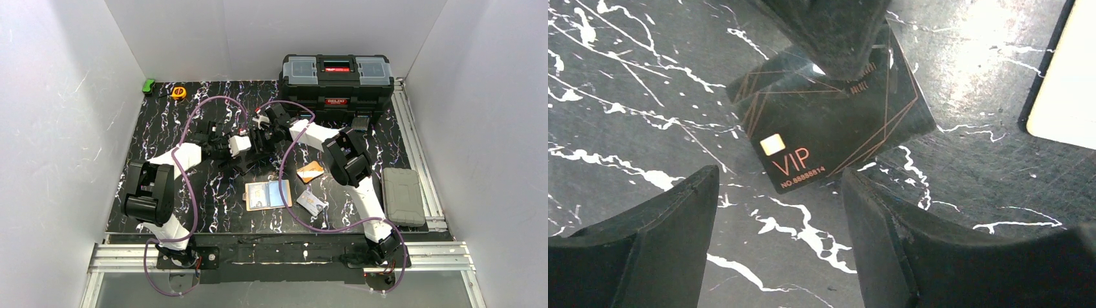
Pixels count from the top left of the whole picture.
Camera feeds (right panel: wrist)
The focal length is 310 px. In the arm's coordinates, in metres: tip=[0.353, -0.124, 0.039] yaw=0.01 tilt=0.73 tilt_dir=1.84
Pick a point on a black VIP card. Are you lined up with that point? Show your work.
Black VIP card: pixel (829, 123)
Going straight down, the gripper lands at: (785, 165)
Error right in the picture ≈ 0.023 m
Error up in the picture ≈ 0.023 m
Picture right, in the arm's axes = (cos(yaw), sin(yaw)) = (cos(0.01), sin(0.01)) = (1.000, 0.010)
Picture up, in the arm's axes = (-sin(yaw), cos(yaw)) = (-0.010, 1.000)
Move = error right * picture right + error up * picture up = 0.023 * (1.000, 0.010) + 0.023 * (-0.010, 1.000) = (0.023, 0.023) m
Goal = tip + move = (0.353, -0.124) + (0.023, 0.023) = (0.376, -0.101) m
Length of the move = sqrt(0.023^2 + 0.023^2) = 0.033 m
Lined up (within 0.02 m)? 0.033 >= 0.02, so no
